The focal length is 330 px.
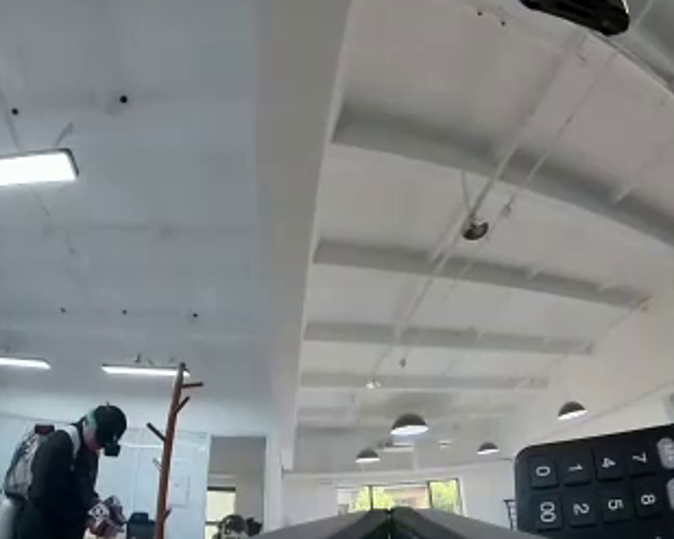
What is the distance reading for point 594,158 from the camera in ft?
8.368

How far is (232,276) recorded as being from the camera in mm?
4031

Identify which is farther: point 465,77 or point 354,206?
point 354,206

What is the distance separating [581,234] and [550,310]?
1671 mm

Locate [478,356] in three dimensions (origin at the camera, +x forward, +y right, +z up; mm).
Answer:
(5436, 2557, -1517)

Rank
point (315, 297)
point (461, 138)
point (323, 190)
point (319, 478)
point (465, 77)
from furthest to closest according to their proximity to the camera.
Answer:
1. point (319, 478)
2. point (315, 297)
3. point (323, 190)
4. point (461, 138)
5. point (465, 77)

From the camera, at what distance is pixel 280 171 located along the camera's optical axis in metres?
1.097

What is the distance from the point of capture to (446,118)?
250.7 centimetres

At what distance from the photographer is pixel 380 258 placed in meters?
3.827

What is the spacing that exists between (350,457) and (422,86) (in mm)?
5942

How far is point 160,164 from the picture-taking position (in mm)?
2843

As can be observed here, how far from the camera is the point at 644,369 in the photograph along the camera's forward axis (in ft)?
13.343

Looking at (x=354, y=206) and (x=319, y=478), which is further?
(x=319, y=478)

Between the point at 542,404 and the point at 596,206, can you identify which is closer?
the point at 596,206

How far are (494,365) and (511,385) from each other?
0.785m

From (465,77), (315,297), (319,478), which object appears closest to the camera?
(465,77)

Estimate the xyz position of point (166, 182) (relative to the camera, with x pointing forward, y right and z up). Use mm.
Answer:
(2995, -1551, 837)

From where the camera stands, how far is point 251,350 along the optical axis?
531.8cm

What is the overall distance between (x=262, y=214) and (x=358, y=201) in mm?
2180

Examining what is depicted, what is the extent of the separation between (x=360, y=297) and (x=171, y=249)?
2.388 m

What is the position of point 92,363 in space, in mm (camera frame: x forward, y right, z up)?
(5018, -4271, -1384)

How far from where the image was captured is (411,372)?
5.848 metres

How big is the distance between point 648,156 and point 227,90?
3.689 m
